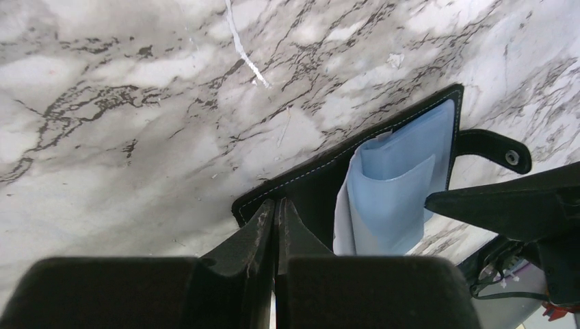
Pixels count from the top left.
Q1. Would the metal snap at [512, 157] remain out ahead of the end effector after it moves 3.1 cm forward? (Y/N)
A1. Y

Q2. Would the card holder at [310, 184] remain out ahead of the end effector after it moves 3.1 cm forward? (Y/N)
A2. N

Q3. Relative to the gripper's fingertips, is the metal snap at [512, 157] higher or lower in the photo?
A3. Higher

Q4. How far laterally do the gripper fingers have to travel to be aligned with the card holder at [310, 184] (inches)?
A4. Right: 0.7 in

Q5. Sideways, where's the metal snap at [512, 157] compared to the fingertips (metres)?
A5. Right: 0.149 m

